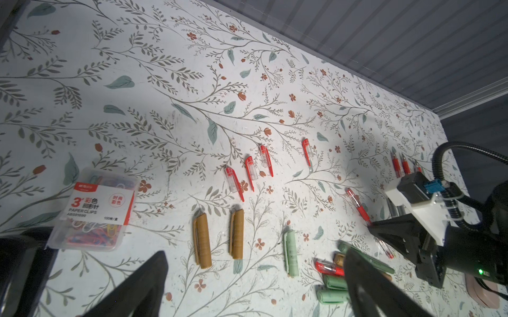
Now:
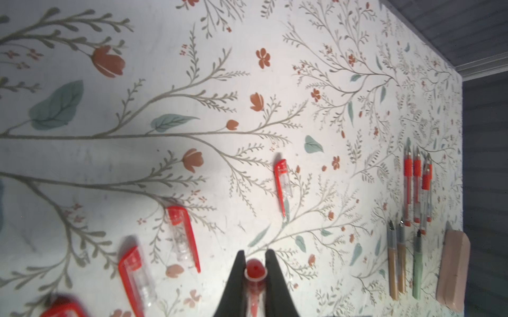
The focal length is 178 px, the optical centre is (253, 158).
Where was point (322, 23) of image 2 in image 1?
[319, 84]
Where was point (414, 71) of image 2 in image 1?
[387, 108]
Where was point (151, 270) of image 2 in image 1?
[254, 170]
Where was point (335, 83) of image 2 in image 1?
[330, 110]
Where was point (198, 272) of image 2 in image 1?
[272, 178]
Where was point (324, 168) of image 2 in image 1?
[330, 150]
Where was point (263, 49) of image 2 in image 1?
[292, 94]
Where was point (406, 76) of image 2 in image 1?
[380, 110]
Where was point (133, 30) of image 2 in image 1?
[248, 87]
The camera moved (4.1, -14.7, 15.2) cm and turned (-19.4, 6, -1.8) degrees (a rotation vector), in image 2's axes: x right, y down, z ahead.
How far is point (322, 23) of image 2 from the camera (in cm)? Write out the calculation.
Match in image 1: (319, 84)
Lens distortion: small, but non-square pixels can throw off triangulation
Depth by eye ≈ 20.6 cm
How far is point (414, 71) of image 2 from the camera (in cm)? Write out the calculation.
Match in image 1: (387, 108)
Lens distortion: small, but non-square pixels can throw off triangulation
Depth by eye ≈ 34.7 cm
